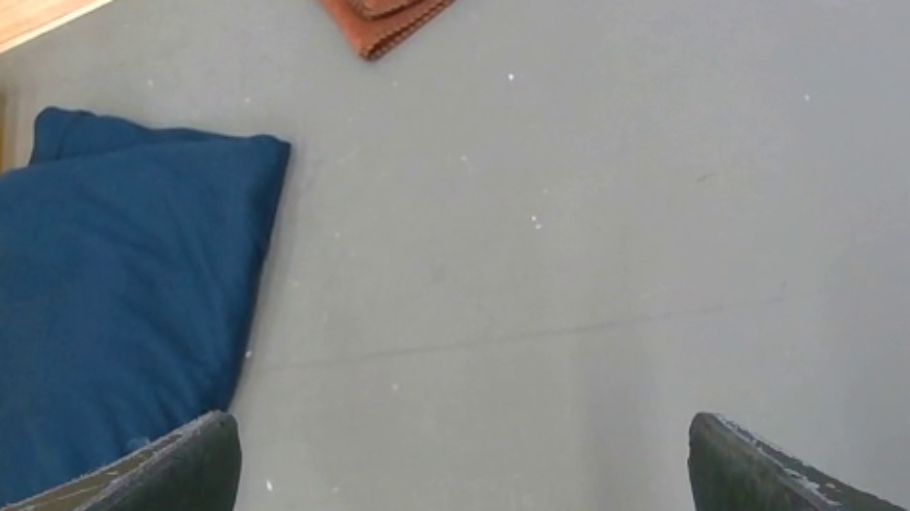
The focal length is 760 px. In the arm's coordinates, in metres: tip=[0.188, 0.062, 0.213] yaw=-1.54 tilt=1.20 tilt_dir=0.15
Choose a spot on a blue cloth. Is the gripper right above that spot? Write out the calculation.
Blue cloth: pixel (129, 233)
Where the gripper would land: (600, 505)
Gap right in the image ≈ -0.245 m
Gap up in the image ≈ 0.147 m
Image right, in the arm's axes = (cos(yaw), sin(yaw)) = (cos(-1.54), sin(-1.54)) = (0.031, -1.000)
Image up, in the arm's axes = (-sin(yaw), cos(yaw)) = (1.000, 0.031)
Move = gap right * image right + gap up * image up = -0.245 * (0.031, -1.000) + 0.147 * (1.000, 0.031) = (0.139, 0.250) m
Target = tip + move = (0.188, 0.062) + (0.139, 0.250) = (0.327, 0.312) m
Length of the move = sqrt(0.139^2 + 0.250^2) = 0.286 m
Lined up (within 0.02 m)? 0.286 >= 0.02, so no
